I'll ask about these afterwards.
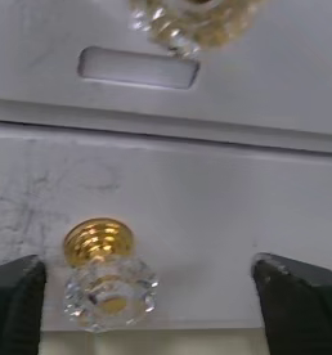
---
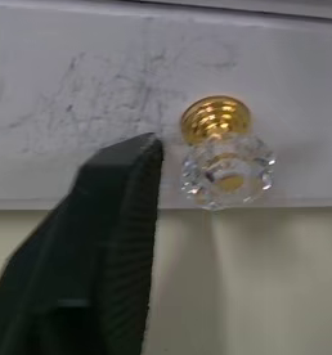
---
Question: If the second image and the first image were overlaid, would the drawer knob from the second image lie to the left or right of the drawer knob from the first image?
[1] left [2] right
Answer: [2] right

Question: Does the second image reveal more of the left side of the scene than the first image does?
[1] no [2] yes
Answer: [2] yes

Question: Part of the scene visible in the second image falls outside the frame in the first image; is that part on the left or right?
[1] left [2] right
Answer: [1] left

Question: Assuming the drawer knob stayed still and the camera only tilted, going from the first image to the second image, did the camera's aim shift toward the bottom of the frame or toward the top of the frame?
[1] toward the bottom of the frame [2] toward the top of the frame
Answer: [1] toward the bottom of the frame

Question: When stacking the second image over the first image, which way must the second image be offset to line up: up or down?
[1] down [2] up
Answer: [1] down

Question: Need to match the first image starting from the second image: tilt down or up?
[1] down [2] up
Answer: [2] up

